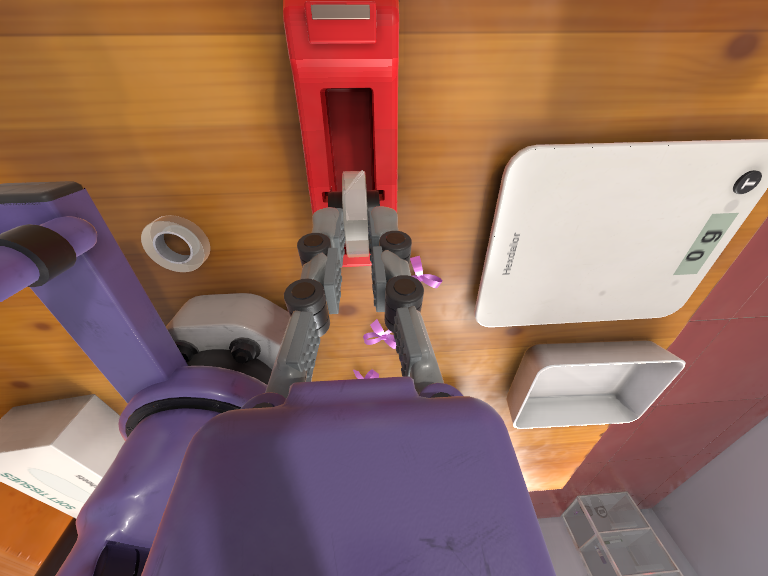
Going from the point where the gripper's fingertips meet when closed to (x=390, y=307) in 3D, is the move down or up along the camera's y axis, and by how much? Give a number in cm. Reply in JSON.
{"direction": "down", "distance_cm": 2.7}

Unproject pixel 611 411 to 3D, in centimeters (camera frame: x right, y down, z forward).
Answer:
(30.5, 16.6, 39.2)

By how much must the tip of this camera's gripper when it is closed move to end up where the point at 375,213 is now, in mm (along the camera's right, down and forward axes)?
(9, -12, -2)

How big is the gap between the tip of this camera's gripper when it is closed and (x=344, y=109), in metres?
0.113

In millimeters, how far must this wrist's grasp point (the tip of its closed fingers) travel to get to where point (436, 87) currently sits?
140

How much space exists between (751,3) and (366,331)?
36.0cm

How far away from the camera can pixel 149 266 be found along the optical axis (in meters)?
0.254

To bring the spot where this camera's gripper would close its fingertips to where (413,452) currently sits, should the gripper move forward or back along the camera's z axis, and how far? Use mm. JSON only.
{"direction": "back", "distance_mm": 77}

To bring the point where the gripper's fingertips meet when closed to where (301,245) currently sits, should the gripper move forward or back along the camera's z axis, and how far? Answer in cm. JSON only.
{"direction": "back", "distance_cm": 1.8}

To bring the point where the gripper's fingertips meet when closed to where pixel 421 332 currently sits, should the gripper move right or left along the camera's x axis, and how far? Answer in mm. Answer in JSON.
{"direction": "right", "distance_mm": 23}

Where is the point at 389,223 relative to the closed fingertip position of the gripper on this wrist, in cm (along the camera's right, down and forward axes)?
(1.5, -0.7, -0.5)

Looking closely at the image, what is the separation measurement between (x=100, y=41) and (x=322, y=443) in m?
0.261

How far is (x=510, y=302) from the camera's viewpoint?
0.926 ft

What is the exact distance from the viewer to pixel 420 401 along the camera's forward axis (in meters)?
0.060

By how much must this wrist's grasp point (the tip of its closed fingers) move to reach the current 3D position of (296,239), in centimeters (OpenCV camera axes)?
(-6.3, -2.1, 12.1)

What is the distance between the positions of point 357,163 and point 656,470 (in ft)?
9.682

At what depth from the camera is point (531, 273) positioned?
26.5cm

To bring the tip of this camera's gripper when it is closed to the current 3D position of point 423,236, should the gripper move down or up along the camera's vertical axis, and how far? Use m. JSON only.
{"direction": "up", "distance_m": 0.025}

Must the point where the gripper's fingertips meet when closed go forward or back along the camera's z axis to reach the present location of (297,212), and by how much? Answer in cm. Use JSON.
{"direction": "forward", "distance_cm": 10.8}

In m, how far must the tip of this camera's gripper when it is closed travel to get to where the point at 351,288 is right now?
0.156
